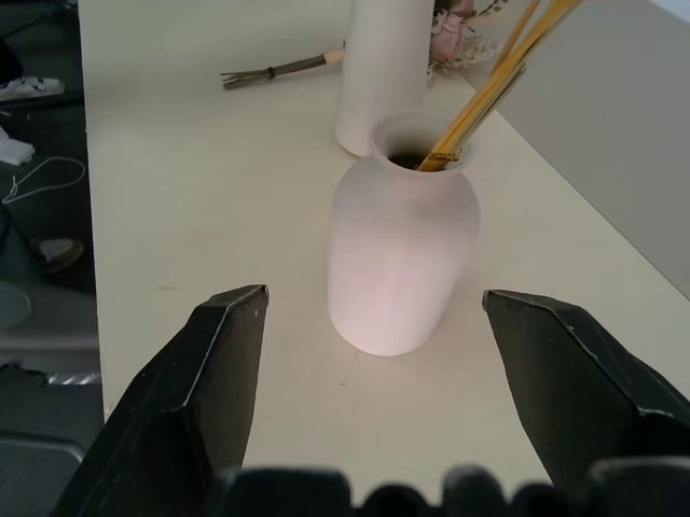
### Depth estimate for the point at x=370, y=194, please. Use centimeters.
19.5cm.

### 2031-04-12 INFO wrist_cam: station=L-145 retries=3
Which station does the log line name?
L-145

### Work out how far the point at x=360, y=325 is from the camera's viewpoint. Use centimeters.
25.2cm.

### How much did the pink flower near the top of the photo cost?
The photo can't tell us what the flower cost.

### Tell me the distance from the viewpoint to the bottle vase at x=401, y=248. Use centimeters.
19.7cm.

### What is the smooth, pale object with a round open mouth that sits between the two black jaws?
It is a white vase with yellowish sticks in it.

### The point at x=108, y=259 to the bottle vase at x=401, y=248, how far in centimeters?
22.9cm.

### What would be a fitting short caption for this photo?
Gripper facing a white vase

